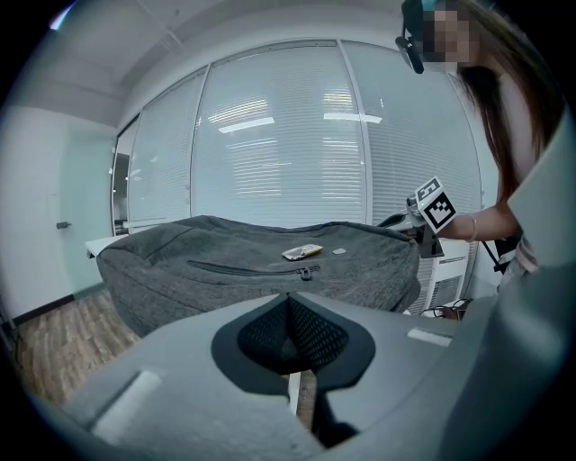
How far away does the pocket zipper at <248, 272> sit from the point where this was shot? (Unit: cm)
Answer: Looks like 16.2 centimetres.
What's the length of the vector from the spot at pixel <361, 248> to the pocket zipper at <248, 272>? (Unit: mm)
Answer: Roughly 184 millimetres.
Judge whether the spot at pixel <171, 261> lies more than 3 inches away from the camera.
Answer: Yep.
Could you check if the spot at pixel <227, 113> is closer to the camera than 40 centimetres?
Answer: Nope.
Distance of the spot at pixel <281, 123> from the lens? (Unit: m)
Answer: 0.672 metres, roughly.
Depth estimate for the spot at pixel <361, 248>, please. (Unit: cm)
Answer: Roughly 21.4 centimetres from the viewpoint.
